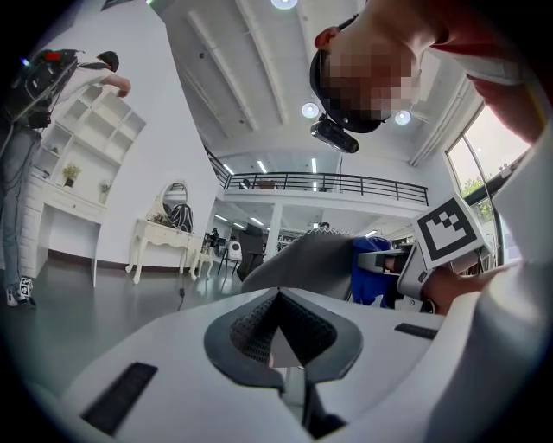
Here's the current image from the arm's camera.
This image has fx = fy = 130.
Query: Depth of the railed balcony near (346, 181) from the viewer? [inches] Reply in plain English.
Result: The distance from the camera to the railed balcony near (346, 181) is 161.7 in.
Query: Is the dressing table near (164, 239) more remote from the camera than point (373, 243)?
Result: yes
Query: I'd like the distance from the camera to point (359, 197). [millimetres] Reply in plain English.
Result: Point (359, 197) sits 3600 mm from the camera.
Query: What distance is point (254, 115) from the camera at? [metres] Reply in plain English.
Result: In camera coordinates, point (254, 115) has a depth of 4.988 m.
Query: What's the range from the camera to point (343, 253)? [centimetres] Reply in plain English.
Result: Measured from the camera, point (343, 253) is 24.5 cm away.
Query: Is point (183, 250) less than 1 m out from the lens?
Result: no
